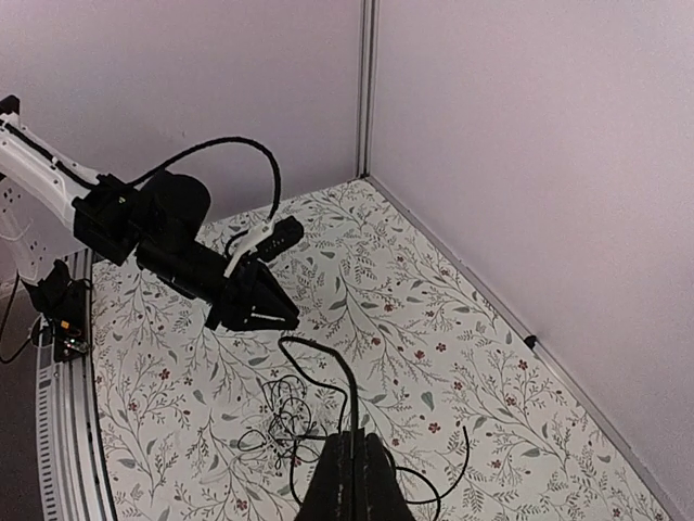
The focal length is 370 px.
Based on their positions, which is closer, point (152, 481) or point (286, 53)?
point (152, 481)

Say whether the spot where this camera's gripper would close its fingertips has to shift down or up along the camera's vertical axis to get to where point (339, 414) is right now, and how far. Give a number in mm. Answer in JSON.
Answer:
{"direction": "down", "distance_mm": 171}

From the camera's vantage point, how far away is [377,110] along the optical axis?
33.33 inches

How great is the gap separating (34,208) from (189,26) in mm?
520

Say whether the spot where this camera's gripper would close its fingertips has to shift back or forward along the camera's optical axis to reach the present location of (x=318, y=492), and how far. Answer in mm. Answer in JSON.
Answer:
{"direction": "back", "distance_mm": 28}

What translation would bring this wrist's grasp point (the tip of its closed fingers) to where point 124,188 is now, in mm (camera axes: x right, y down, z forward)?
(-259, -132, 273)

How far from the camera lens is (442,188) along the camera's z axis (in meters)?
0.733

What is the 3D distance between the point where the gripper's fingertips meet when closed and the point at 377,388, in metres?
0.462

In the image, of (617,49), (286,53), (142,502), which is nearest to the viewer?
(617,49)

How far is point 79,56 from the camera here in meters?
0.490

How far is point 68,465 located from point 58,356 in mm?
213

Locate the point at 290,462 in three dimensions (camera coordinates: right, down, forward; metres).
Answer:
(-0.079, 0.276, 0.442)

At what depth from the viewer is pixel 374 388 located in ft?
1.742

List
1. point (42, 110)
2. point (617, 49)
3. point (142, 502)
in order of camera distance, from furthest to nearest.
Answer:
point (42, 110) → point (142, 502) → point (617, 49)

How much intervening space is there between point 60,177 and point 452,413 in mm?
600

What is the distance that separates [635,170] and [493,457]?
42.8cm

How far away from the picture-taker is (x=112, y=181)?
0.360 meters

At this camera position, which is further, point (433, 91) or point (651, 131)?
point (433, 91)

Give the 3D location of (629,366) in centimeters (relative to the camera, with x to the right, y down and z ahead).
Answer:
(42.3, 16.3, 42.9)

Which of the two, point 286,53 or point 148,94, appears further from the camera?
point 286,53

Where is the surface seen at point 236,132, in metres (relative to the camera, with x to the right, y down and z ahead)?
(-0.249, -0.278, 0.766)

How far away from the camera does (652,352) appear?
15.26 inches

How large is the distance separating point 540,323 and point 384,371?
0.968 ft

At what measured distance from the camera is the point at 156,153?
69.9cm

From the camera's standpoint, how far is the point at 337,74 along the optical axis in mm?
789

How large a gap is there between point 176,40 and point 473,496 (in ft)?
2.969

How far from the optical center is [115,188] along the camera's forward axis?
35.9cm
